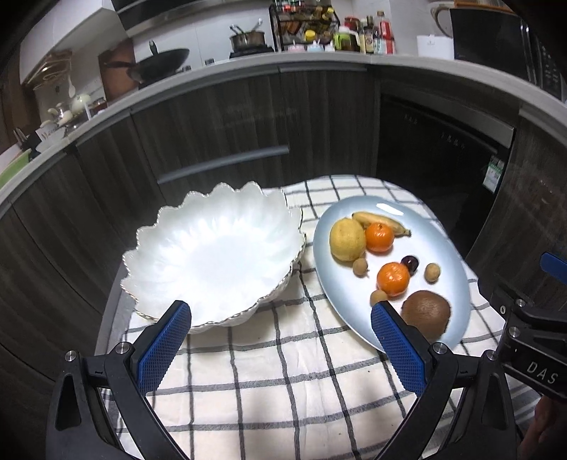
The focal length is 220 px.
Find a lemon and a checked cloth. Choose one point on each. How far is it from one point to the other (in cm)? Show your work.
Lemon: at (347, 240), depth ≈ 28.5 cm
Checked cloth: at (286, 384), depth ≈ 20.5 cm
Gap in the image plane ≈ 18.1 cm
Depth gap = 28.5 - 20.5 = 8.0 cm
Total distance = sqrt(gap in the image plane^2 + depth gap^2) = sqrt(18.1^2 + 8.0^2) = 19.8 cm
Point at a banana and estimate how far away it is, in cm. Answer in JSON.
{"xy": [365, 218], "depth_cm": 34.7}
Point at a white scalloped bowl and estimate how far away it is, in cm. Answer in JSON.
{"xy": [223, 253], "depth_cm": 35.7}
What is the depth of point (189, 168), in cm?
83.2
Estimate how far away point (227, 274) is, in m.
0.323
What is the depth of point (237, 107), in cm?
69.6
